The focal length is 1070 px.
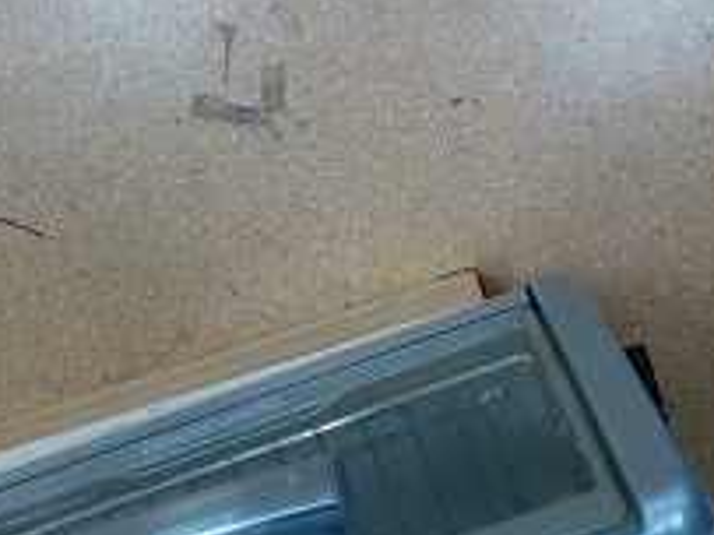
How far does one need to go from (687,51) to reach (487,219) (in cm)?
12.4

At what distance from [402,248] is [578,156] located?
98mm

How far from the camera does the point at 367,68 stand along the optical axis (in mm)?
520

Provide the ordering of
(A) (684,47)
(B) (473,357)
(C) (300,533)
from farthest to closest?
(A) (684,47) > (B) (473,357) > (C) (300,533)

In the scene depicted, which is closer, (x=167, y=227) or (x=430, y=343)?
(x=430, y=343)

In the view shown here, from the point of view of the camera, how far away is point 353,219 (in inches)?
21.11

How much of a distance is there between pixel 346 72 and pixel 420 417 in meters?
0.183

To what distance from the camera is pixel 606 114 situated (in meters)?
0.522

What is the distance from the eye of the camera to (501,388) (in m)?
0.421

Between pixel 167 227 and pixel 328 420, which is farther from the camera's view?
pixel 167 227

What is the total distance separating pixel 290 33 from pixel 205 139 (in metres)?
0.066

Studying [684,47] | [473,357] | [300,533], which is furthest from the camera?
[684,47]

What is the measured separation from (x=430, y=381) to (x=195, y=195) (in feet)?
0.574

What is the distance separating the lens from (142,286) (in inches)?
21.55

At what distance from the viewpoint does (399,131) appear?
526 millimetres

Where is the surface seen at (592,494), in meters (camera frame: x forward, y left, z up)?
(0.326, -0.072, -0.069)

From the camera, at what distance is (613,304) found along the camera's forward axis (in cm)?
54.2

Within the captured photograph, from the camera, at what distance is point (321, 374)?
468 millimetres

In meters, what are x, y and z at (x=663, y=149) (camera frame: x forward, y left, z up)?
(0.524, -0.150, 0.058)

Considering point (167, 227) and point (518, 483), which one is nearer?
point (518, 483)

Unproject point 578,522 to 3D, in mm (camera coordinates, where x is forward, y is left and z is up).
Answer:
(318, -66, -76)

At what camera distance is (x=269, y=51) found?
520 mm

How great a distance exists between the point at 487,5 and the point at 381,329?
162mm
